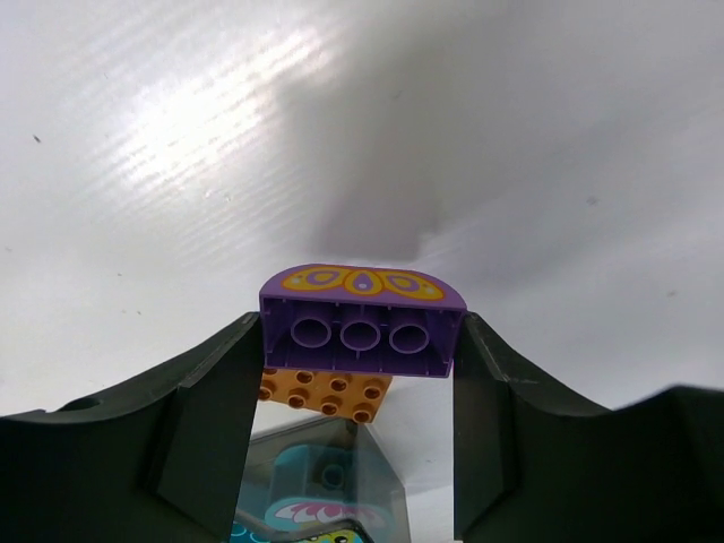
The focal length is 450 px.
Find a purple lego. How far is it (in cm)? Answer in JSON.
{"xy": [347, 319], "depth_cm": 14.6}
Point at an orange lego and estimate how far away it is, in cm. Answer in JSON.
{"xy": [353, 396], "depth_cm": 20.6}
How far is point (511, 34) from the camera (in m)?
0.14
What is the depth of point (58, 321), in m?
0.20
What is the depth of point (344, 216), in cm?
17.6
